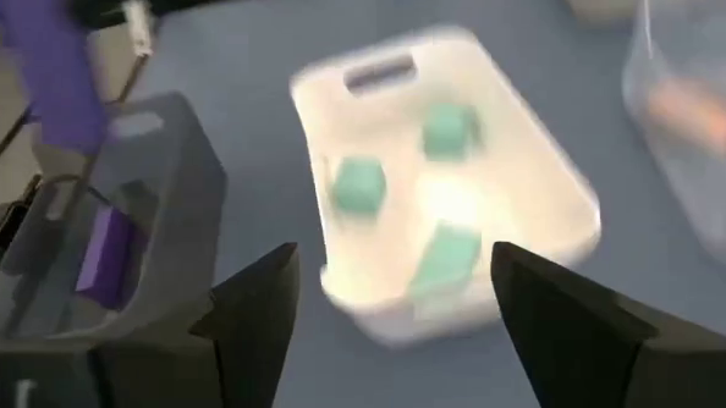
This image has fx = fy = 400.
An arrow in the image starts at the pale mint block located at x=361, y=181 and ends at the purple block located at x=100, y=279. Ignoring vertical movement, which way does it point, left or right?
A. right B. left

B. left

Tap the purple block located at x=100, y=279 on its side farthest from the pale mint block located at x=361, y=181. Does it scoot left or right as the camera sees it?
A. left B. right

B. right

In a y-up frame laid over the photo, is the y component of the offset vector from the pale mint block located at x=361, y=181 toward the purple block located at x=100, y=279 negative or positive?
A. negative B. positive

A. negative

